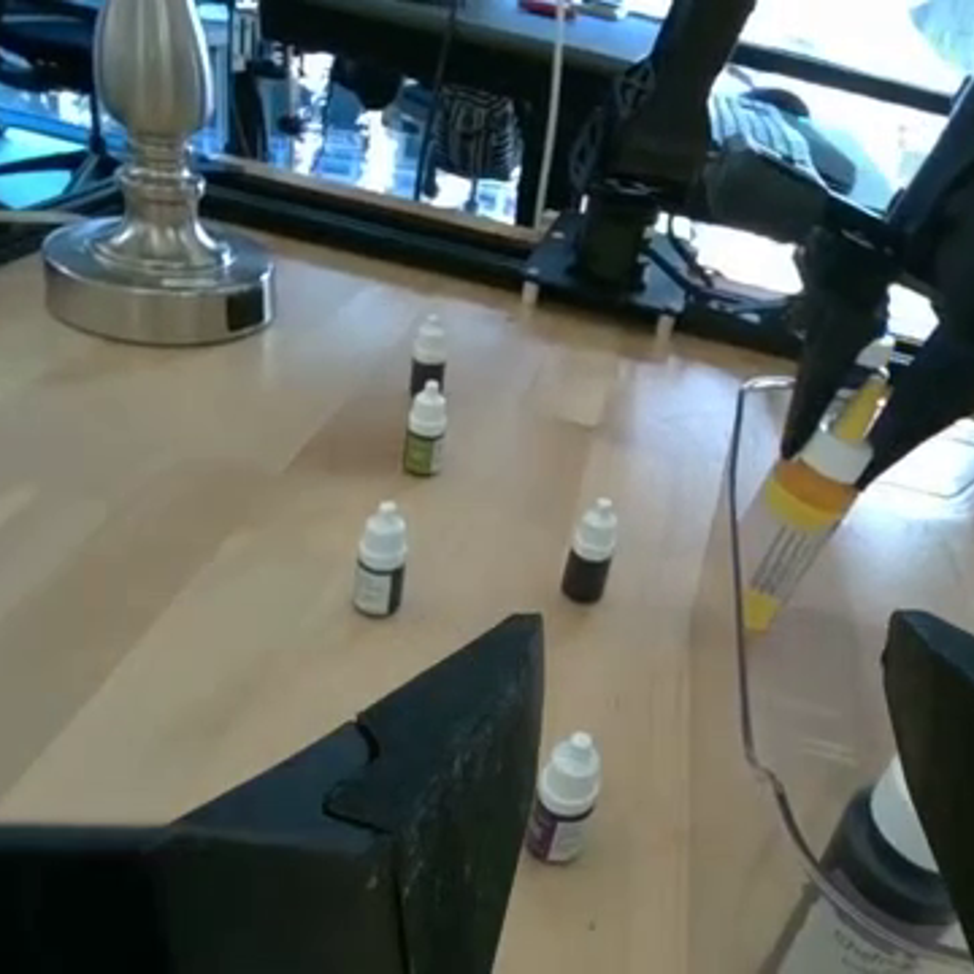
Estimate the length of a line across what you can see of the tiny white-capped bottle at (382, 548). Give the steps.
Actual size ≈ 4.7 cm
Opposite edges: (376, 616), (387, 503)
Size in pixels = √((387 - 376)² + (616 - 503)²) = 114 px
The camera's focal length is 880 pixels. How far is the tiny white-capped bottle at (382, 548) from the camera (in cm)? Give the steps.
Distance = focal length · actual size / size in pixels = 880 · 4.7 / 114 = 36.3 cm
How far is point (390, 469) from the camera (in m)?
0.444
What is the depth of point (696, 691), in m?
0.356
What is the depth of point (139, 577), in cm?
34.0
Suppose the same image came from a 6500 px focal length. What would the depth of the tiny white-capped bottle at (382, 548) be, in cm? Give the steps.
Distance = focal length · actual size / size in pixels = 6500 · 4.7 / 114 = 268.0 cm
